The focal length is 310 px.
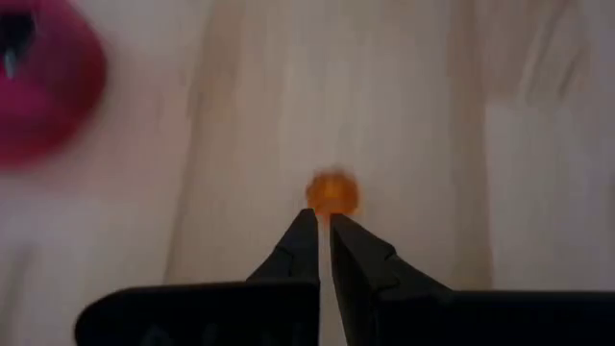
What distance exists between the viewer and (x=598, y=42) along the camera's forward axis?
0.463ft

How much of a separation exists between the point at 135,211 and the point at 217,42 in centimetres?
9.9

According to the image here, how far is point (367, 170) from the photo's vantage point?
141 mm

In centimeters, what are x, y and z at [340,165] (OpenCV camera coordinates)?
(1.4, -0.5, 14.3)

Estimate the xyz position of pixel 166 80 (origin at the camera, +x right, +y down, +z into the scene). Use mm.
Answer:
(-78, -52, 168)

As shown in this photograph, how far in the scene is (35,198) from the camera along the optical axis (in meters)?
0.16

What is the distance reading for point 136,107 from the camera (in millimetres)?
166

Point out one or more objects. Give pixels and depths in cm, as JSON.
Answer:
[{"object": "small orange bead", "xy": [331, 192], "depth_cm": 13.7}]

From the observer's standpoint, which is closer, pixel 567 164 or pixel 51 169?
pixel 567 164

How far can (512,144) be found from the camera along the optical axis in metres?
0.14

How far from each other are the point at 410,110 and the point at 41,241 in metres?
0.19

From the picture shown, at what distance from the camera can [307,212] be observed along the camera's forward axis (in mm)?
103

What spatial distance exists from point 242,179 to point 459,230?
0.10m

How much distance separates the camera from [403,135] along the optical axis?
143 millimetres

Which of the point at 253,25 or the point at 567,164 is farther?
the point at 253,25

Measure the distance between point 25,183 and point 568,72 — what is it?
275mm

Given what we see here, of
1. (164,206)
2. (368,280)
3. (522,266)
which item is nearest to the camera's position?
(368,280)

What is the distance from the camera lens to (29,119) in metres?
0.14
